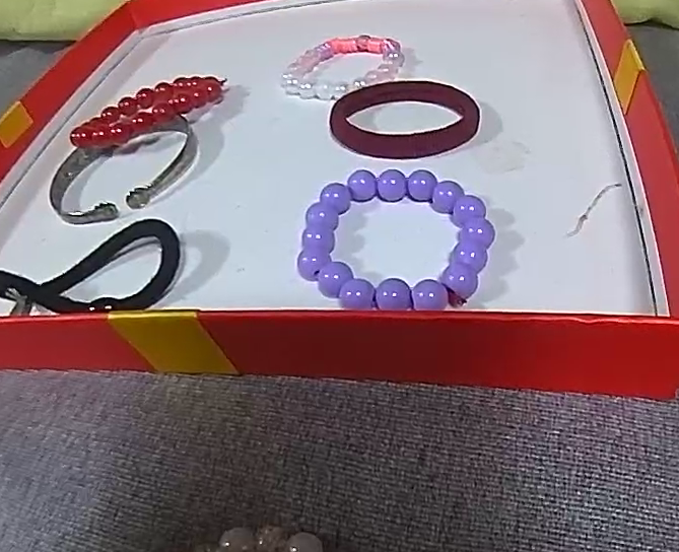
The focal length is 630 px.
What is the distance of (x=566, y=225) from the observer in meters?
0.18

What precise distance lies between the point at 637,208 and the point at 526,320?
3.33 inches

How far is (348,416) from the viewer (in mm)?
145

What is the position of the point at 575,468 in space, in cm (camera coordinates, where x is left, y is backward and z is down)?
(-5.3, -12.7, 4.1)

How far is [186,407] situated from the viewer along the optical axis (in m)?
0.15

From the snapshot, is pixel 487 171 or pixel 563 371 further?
pixel 487 171

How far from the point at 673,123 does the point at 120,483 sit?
0.24m

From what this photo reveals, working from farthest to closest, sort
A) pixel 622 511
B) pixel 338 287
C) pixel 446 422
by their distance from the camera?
pixel 338 287 > pixel 446 422 > pixel 622 511

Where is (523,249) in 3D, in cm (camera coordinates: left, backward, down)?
(-5.2, -17.3, -0.9)

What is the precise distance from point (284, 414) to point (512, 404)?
55mm

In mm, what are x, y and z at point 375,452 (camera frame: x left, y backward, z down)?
(-8, -137, 40)

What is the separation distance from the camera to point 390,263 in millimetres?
176

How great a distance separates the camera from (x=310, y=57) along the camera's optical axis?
0.27 metres

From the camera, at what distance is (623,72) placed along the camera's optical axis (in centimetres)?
20.3

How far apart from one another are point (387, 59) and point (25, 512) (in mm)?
219

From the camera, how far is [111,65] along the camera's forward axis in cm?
33.7

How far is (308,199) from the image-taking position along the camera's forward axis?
202 mm

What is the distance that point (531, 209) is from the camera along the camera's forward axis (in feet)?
0.60

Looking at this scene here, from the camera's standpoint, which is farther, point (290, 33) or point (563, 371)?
point (290, 33)

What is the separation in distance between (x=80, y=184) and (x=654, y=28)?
0.30m

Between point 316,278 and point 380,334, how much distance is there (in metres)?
0.04

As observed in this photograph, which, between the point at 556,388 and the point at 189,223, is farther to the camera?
the point at 189,223

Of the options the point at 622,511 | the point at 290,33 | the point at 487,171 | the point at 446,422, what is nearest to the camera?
the point at 622,511
